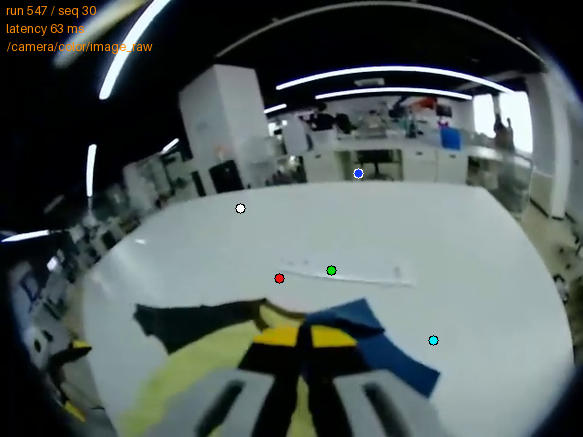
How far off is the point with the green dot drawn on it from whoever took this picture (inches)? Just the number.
15.5
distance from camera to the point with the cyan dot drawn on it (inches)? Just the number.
8.0
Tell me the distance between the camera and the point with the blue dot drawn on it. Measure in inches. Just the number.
117.3
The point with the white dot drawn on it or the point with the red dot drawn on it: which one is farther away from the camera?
point with the white dot drawn on it
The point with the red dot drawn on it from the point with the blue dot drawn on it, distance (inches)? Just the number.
117.8
